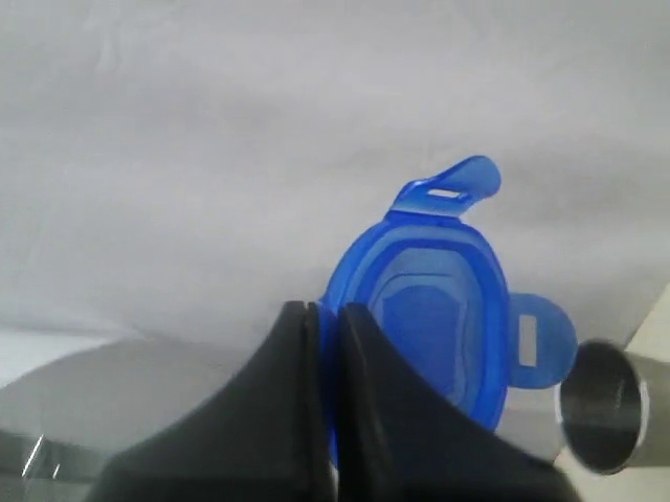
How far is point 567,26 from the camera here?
36.3 cm

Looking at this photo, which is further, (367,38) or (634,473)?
(634,473)

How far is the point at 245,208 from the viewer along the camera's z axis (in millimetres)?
403

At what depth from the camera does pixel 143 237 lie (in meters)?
0.406

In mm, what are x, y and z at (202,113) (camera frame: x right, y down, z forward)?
(-94, -83, 373)

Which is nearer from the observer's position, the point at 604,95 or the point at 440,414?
the point at 440,414

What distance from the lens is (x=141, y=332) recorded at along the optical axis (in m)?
0.435

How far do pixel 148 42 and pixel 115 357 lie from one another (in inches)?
10.17

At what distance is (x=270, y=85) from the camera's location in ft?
1.203

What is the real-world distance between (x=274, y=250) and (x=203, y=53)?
157 mm

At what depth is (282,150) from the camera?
0.387m

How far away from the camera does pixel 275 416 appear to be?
0.068 m

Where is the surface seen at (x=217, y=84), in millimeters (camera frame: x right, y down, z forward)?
(-81, -101, 365)

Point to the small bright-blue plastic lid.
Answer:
[434,303]

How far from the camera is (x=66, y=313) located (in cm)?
42.3

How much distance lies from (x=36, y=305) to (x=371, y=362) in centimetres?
41.4

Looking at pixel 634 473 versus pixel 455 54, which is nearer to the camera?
pixel 455 54

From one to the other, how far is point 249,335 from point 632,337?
36.5cm
